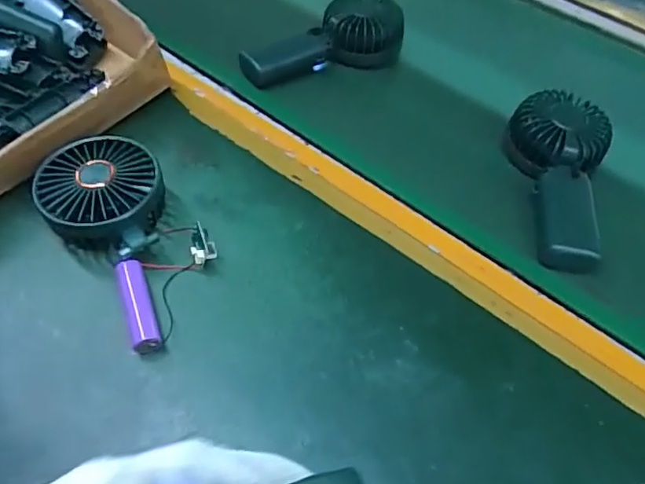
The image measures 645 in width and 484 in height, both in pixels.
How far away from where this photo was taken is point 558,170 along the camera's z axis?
452 mm

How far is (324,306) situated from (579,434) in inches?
7.22

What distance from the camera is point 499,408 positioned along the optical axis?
0.343 meters

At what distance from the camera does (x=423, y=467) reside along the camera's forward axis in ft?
1.057

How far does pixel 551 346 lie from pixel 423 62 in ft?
1.295

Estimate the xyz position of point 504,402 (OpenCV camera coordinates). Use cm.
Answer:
(11.9, 10.5, 34.6)

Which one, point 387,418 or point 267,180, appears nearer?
point 387,418

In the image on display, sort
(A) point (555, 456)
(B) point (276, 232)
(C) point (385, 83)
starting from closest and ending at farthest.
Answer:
(A) point (555, 456) < (B) point (276, 232) < (C) point (385, 83)

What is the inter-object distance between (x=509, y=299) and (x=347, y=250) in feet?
0.410

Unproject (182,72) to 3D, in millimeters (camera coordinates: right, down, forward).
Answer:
(-139, -168, 525)

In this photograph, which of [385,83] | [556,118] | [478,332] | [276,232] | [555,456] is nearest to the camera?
[555,456]

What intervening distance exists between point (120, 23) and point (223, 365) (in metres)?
0.340

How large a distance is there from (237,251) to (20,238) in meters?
0.163

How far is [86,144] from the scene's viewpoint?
40.5cm

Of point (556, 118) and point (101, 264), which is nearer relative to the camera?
point (101, 264)

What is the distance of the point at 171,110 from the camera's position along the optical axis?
486 millimetres

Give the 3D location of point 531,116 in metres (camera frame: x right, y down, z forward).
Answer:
(0.189, -0.113, 0.479)

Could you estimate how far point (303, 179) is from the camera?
1.468ft

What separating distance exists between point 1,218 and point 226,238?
6.89 inches

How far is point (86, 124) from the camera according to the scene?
0.426 m

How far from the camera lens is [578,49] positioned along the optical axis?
641mm

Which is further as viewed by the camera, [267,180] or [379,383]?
[267,180]

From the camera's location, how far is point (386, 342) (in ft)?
1.200
